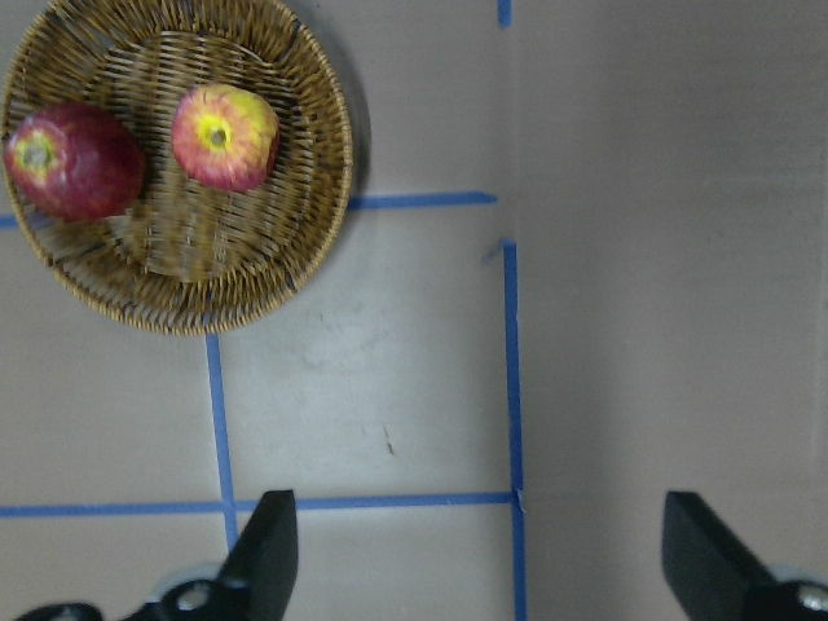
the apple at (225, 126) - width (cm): 6.7
